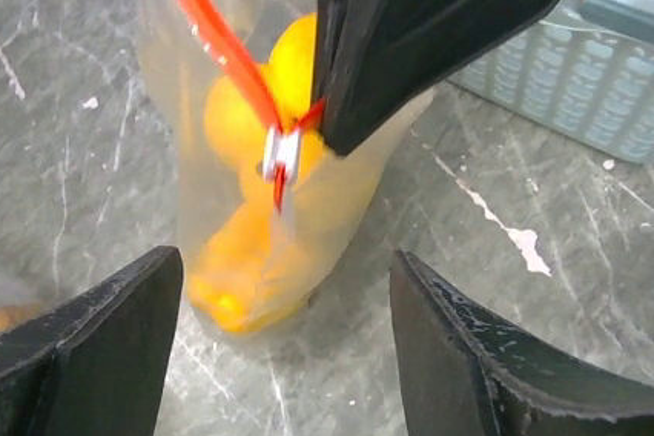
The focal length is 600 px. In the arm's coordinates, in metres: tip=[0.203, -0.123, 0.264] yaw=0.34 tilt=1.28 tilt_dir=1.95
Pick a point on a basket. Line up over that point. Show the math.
Basket: pixel (636, 69)
Going straight down, the gripper lands at: (371, 374)
Gap right in the picture ~ 0.144 m
Gap up in the picture ~ 0.132 m
Picture right, in the arm's axes = (cos(yaw), sin(yaw)) = (cos(0.34), sin(0.34)) = (0.943, 0.333)
Picture up, in the arm's axes = (-sin(yaw), cos(yaw)) = (-0.333, 0.943)
Move = gap right * picture right + gap up * picture up = 0.144 * (0.943, 0.333) + 0.132 * (-0.333, 0.943) = (0.092, 0.172) m
Target = tip + move = (0.203, -0.123) + (0.092, 0.172) = (0.295, 0.049) m
Distance to move = sqrt(0.092**2 + 0.172**2) = 0.195 m
Lined up before the move (within 0.02 m)? 0.195 >= 0.02, so no
